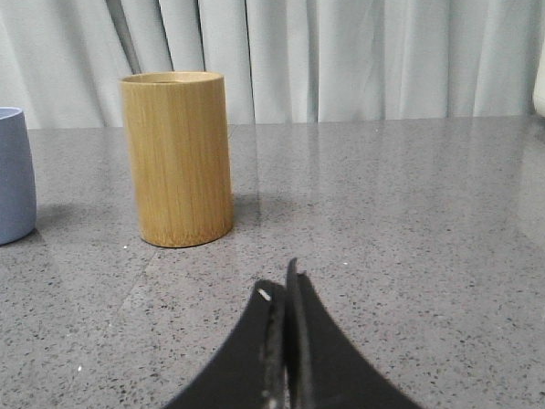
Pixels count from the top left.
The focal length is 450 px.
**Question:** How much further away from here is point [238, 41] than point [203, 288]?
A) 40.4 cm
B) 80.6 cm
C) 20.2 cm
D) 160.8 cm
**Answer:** A

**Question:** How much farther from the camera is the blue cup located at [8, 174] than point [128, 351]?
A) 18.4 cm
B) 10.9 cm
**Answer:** B

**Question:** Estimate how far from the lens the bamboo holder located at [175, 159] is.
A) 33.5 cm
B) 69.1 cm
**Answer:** A

